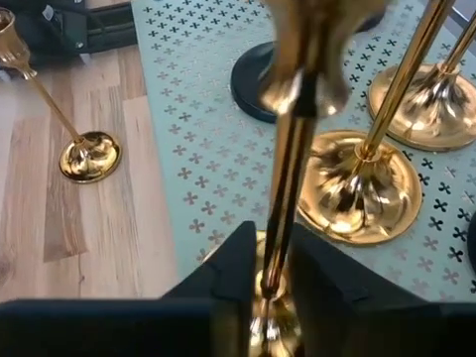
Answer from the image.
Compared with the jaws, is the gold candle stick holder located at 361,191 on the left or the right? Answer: right
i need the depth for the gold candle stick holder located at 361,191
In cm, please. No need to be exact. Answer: 14
